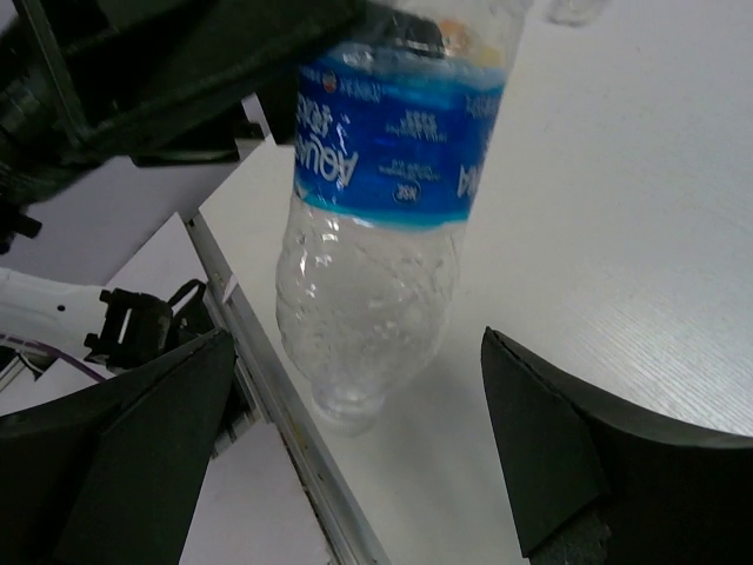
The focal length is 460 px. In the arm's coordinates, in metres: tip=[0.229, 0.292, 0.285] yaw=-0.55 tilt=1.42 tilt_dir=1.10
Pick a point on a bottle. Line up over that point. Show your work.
Bottle: at (398, 106)
Going straight down, the gripper lands at: (377, 354)
Offset right in the image: about 0.038 m
Offset up in the image: about 0.040 m
Image right, in the arm's axes = (cos(yaw), sin(yaw)) = (cos(-0.55), sin(-0.55)) = (0.853, -0.523)
Image up, in the arm's axes = (-sin(yaw), cos(yaw)) = (0.523, 0.853)
Move = offset right * image right + offset up * image up = 0.038 * (0.853, -0.523) + 0.040 * (0.523, 0.853) = (0.053, 0.014) m
Goal = tip + move = (0.229, 0.292) + (0.053, 0.014) = (0.282, 0.306) m
Length of the move = sqrt(0.053^2 + 0.014^2) = 0.055 m
Lined up already (within 0.02 m)? 0.055 >= 0.02, so no
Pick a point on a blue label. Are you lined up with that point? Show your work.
Blue label: at (391, 146)
Going straight down, the gripper lands at: (377, 354)
Offset right in the image: about 0.032 m
Offset up in the image: about 0.036 m
Image right, in the arm's axes = (cos(yaw), sin(yaw)) = (cos(-0.55), sin(-0.55)) = (0.853, -0.523)
Image up, in the arm's axes = (-sin(yaw), cos(yaw)) = (0.523, 0.853)
Move = offset right * image right + offset up * image up = 0.032 * (0.853, -0.523) + 0.036 * (0.523, 0.853) = (0.046, 0.014) m
Goal = tip + move = (0.229, 0.292) + (0.046, 0.014) = (0.275, 0.306) m
Length of the move = sqrt(0.046^2 + 0.014^2) = 0.048 m
Lined up (within 0.02 m)? 0.048 >= 0.02, so no
